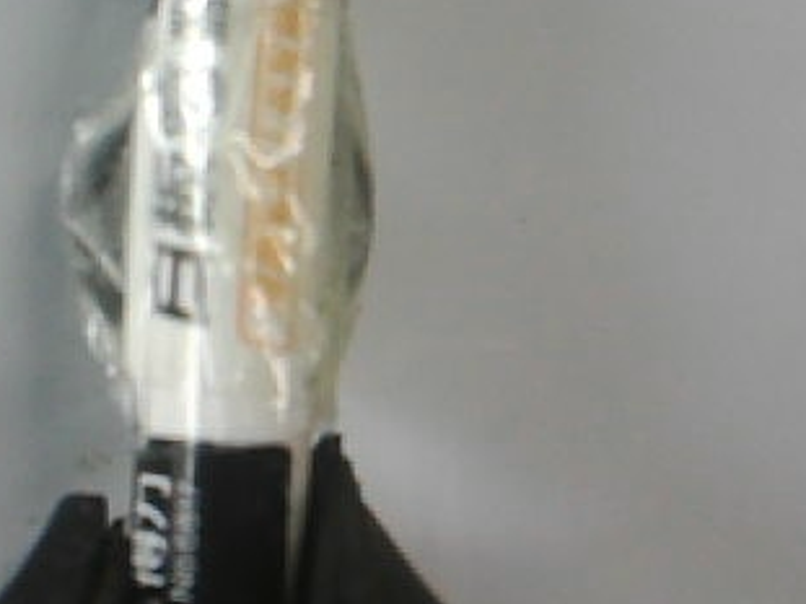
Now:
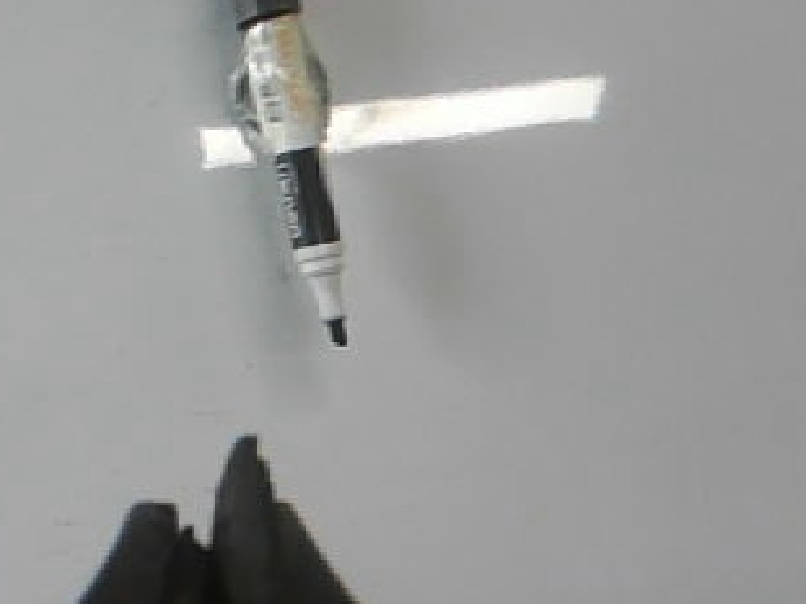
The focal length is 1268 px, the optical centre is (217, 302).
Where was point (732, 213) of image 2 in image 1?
out of view
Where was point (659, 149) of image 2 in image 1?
out of view
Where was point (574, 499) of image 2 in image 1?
out of view
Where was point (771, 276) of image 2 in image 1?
out of view
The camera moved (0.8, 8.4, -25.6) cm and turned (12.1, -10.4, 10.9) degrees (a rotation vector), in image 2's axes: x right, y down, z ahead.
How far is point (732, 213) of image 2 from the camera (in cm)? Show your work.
Same point in image 1: out of view, so can't triangulate
Estimated depth ≈ 39.7 cm
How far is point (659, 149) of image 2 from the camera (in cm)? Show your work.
Same point in image 1: out of view, so can't triangulate
Estimated depth ≈ 39.5 cm
